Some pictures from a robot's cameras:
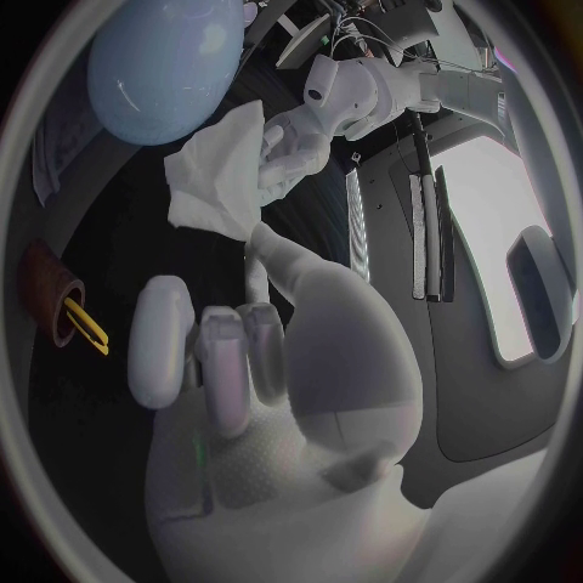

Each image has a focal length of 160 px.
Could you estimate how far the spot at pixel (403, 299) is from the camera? It's about 1.28 metres away.
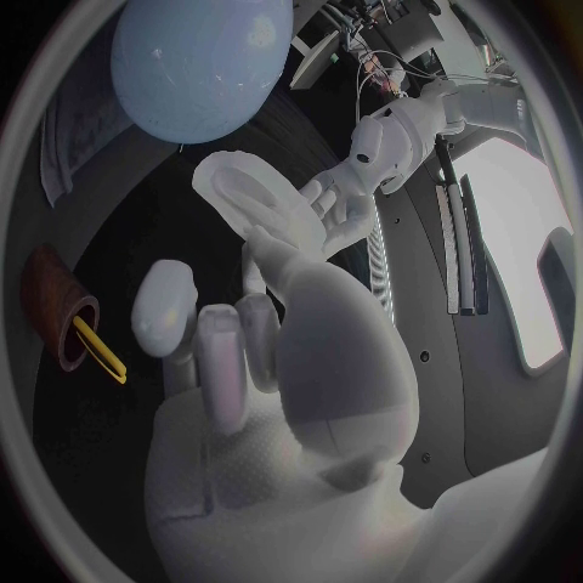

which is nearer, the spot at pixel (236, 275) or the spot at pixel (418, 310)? That would be the spot at pixel (236, 275).
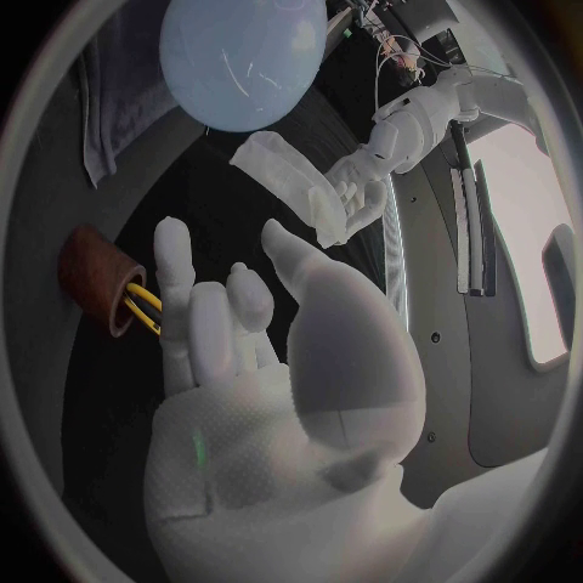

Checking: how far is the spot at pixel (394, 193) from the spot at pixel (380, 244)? Around 0.84 metres, point to point.
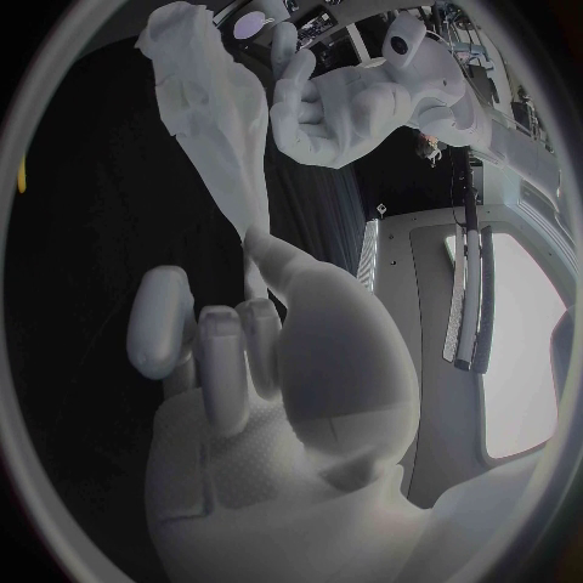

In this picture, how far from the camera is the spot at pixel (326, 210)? Somewhere near 1.23 metres.
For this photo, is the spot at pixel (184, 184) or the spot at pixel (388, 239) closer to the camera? The spot at pixel (184, 184) is in front.
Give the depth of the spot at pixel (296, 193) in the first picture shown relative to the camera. Looks like 1.22 metres.
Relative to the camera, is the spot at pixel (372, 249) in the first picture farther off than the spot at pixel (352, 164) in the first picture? no
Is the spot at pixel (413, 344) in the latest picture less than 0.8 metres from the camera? no
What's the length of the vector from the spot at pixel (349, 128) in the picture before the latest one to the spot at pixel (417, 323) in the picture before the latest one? My estimate is 2.35 metres.
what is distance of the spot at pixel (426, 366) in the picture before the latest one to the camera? Estimated at 1.01 metres.
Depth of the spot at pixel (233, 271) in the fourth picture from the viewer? I'd estimate 0.59 metres.
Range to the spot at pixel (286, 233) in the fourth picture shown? About 0.82 metres.
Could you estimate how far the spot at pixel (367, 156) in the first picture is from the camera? That's 2.29 metres.
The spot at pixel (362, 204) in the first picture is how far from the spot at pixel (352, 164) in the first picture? About 0.91 metres apart.
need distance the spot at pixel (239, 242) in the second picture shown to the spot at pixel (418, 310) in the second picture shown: Straight line: 1.54 metres.
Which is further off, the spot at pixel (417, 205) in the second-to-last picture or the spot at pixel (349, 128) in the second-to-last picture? The spot at pixel (349, 128) in the second-to-last picture is further.
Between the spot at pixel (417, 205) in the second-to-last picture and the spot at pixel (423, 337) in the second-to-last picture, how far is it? They're about 1.27 metres apart.
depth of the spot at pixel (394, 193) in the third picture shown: 1.88 metres, roughly.
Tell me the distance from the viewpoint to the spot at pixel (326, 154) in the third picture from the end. That's 1.87 metres.
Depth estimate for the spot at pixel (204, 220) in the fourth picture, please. It's roughly 0.49 metres from the lens.
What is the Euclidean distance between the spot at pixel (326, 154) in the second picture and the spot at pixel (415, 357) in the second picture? roughly 2.15 metres
